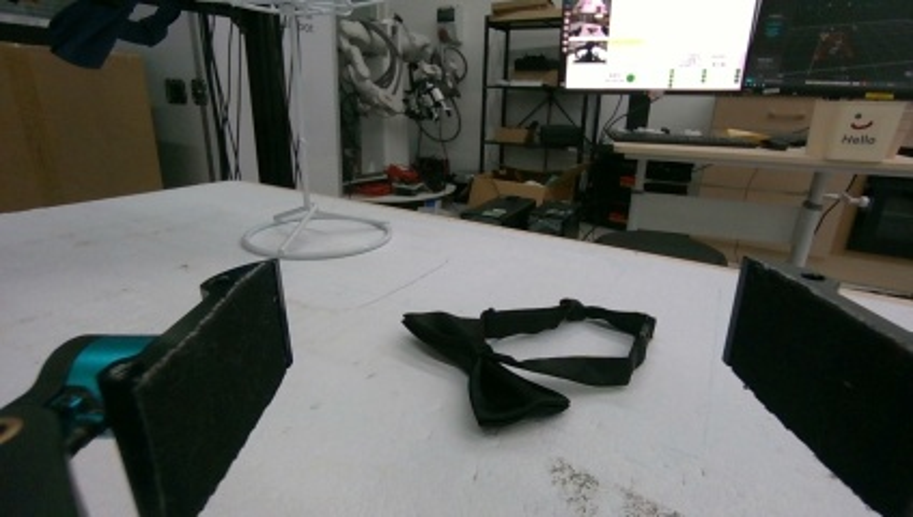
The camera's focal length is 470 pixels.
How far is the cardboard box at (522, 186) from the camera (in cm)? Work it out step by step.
Real span ≈ 63.1 cm
Edge pixels: (471, 191), (576, 182)
Apparent span = √((576 - 471)² + (191 - 182)²) = 105 px
Depth = focal length × real span / apparent span = 470 × 63.1 / 105 = 282.4 cm
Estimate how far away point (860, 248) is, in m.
2.037
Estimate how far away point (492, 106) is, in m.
3.408
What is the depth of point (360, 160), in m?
3.245
